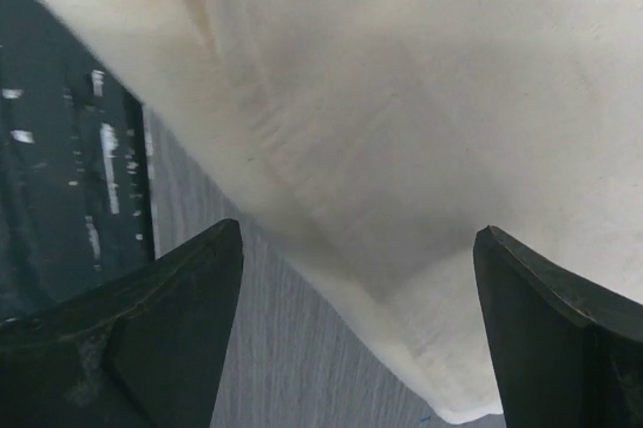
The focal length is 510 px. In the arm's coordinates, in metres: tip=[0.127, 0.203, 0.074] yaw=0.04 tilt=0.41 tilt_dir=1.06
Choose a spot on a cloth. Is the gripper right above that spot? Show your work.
Cloth: pixel (558, 61)
Going straight down, the gripper lands at: (327, 151)
Gap right in the image ≈ 0.093 m
Gap up in the image ≈ 0.027 m
Image right, in the arm's axes = (cos(yaw), sin(yaw)) = (cos(0.04), sin(0.04)) = (0.999, 0.040)
Image up, in the arm's axes = (-sin(yaw), cos(yaw)) = (-0.040, 0.999)
Move = gap right × image right + gap up × image up = 0.093 × (0.999, 0.040) + 0.027 × (-0.040, 0.999) = (0.092, 0.031) m
Goal = tip + move = (0.127, 0.203) + (0.092, 0.031) = (0.219, 0.234) m
Distance to move = √(0.092² + 0.031²) = 0.097 m
Lined up (within 0.02 m)? 0.097 ≥ 0.02, so no
